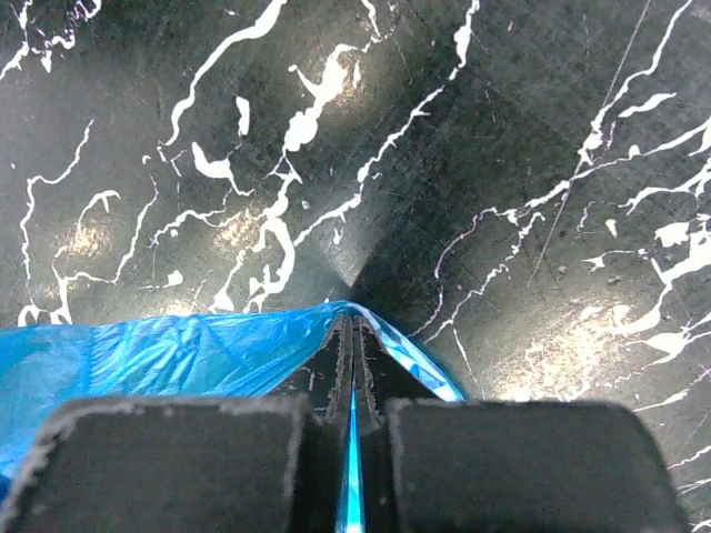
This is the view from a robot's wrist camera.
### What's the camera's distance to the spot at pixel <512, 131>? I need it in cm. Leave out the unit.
11.9

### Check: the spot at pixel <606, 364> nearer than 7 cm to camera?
no

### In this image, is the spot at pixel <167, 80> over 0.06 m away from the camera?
yes

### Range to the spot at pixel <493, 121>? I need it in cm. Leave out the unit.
12.0

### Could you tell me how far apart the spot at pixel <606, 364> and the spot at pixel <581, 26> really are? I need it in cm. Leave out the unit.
9.8

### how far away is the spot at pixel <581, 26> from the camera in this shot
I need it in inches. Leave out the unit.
4.2

